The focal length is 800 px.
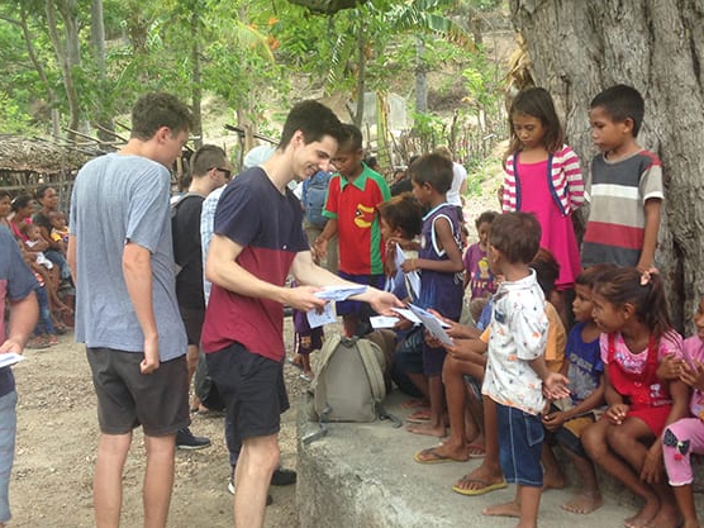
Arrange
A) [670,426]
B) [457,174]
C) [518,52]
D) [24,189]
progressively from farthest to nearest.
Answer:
[24,189]
[457,174]
[518,52]
[670,426]

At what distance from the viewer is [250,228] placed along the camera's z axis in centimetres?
329

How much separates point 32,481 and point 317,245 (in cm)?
254

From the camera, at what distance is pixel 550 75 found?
4.76m

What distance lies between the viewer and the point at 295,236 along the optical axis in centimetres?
361

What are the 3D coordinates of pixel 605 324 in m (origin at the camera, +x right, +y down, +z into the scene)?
(1.06, 0.25, 3.33)

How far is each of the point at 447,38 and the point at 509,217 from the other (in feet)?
61.4

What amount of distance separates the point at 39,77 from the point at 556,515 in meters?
17.9

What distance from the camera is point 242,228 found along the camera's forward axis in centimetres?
327

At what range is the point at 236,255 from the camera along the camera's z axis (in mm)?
3299

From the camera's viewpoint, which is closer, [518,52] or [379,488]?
[379,488]

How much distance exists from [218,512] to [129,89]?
1416 cm

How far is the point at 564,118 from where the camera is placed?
4.70 meters

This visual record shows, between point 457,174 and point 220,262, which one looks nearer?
point 220,262

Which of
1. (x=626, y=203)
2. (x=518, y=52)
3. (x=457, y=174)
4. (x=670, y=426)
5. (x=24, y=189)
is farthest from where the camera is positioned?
(x=24, y=189)

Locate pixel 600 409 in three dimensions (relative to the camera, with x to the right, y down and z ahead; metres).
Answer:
(1.14, 0.67, 3.62)

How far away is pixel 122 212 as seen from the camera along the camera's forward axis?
3.51 meters

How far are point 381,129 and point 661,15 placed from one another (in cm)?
1803

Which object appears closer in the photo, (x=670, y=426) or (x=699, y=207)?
(x=670, y=426)

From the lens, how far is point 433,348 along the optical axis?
438 cm

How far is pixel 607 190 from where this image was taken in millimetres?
4010

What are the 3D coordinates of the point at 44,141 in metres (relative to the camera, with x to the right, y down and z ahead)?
(-5.39, -2.16, 14.00)

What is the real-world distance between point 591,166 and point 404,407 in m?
1.76
